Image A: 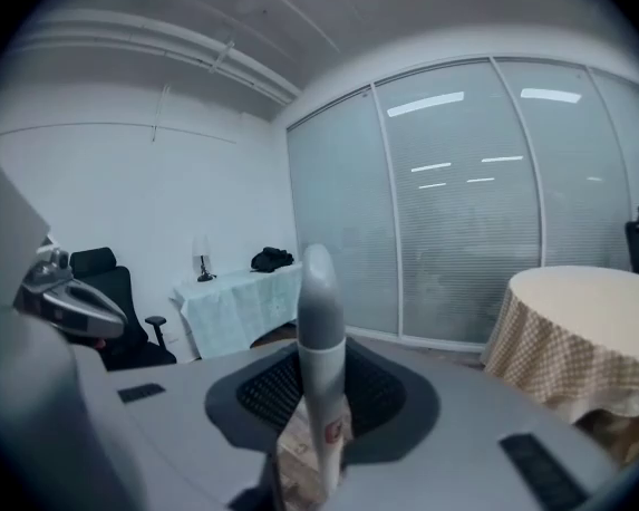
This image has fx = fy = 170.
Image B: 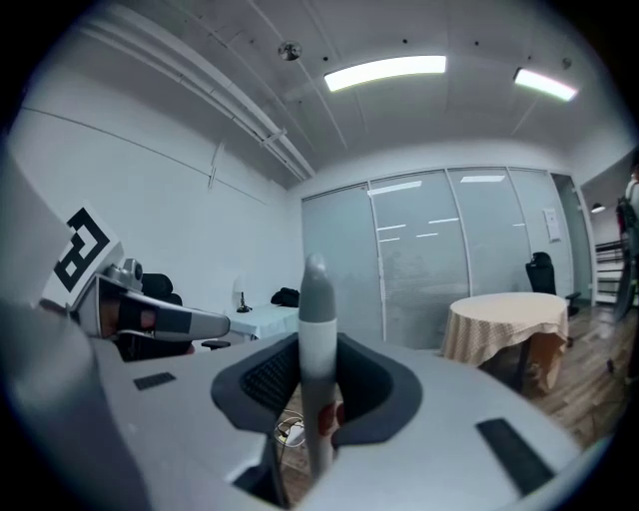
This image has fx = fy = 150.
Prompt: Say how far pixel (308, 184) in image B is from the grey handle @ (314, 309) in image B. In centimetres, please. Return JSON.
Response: {"answer_cm": 258}

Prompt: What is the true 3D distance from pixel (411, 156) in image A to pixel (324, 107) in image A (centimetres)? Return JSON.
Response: {"answer_cm": 105}

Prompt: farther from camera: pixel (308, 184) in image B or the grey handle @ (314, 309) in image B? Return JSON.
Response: {"answer": "pixel (308, 184) in image B"}

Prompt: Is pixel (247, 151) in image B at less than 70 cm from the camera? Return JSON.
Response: {"answer": false}

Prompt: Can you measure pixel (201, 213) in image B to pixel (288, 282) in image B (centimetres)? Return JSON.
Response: {"answer_cm": 146}

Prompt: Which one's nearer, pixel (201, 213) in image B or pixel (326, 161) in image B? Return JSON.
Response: {"answer": "pixel (201, 213) in image B"}

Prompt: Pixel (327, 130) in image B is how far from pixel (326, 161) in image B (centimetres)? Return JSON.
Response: {"answer_cm": 69}

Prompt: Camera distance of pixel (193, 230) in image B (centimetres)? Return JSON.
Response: {"answer_cm": 110}

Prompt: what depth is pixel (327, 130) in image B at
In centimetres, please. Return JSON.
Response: {"answer_cm": 222}

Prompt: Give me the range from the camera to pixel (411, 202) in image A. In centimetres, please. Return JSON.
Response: {"answer_cm": 113}

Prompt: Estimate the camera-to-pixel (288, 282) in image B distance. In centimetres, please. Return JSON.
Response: {"answer_cm": 221}

